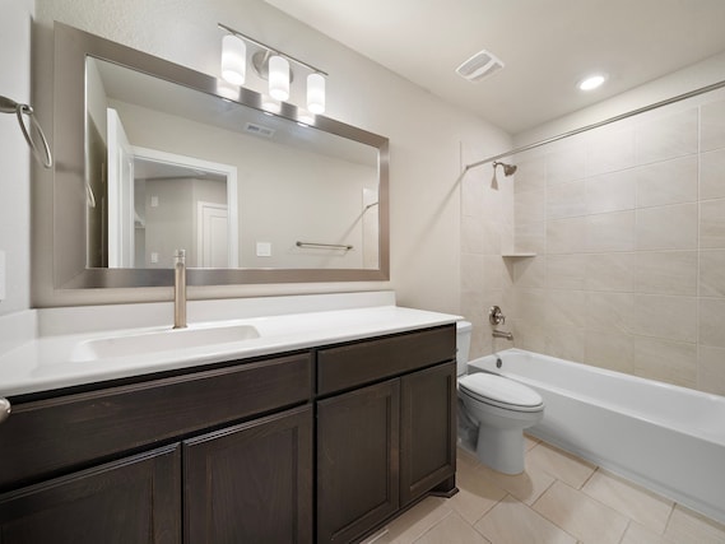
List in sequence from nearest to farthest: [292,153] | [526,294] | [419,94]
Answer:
[292,153]
[419,94]
[526,294]

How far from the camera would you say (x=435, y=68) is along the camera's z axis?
5.79 ft

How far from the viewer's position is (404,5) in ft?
4.49

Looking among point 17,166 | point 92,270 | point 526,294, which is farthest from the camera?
point 526,294

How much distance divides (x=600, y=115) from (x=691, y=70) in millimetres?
465

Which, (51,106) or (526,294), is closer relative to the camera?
(51,106)

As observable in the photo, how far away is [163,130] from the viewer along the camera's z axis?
1.21 metres

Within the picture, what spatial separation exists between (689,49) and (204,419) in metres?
2.88

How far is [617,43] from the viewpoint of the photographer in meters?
1.51

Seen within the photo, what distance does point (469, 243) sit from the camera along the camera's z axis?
2.22 meters

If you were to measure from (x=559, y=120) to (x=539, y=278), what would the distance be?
1.30 m

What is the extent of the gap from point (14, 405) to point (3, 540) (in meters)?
0.25

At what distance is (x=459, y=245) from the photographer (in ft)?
7.08

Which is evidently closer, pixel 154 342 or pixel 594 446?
pixel 154 342

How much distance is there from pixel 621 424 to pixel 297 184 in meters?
2.09

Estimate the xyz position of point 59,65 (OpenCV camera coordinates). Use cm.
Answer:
(-100, -68, 102)

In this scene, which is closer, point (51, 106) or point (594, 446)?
point (51, 106)

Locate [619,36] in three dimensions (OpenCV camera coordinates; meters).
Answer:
(1.38, -1.26, 1.46)

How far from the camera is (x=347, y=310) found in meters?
1.58

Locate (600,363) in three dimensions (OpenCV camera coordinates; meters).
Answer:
(1.76, 0.68, 2.02)

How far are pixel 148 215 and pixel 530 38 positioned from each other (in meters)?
2.06

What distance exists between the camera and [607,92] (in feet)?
6.35

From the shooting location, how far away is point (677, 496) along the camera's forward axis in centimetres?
125
